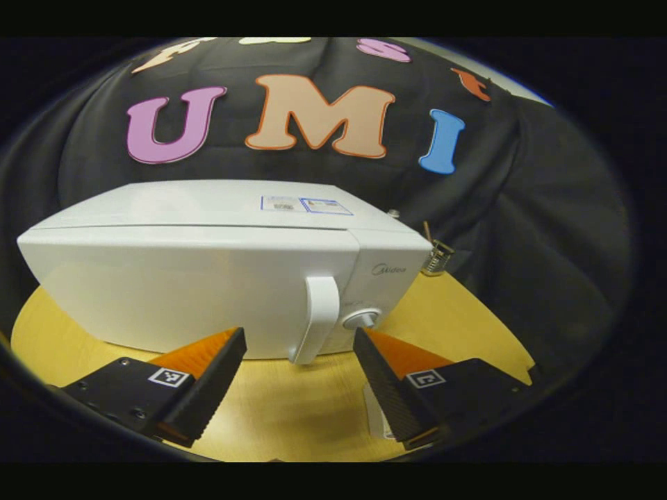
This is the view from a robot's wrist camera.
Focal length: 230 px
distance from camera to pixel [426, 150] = 0.54 m
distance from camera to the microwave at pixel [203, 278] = 0.14 m
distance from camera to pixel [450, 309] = 0.48 m
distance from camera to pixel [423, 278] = 0.59 m
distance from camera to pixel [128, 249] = 0.11 m
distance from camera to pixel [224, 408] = 0.18 m
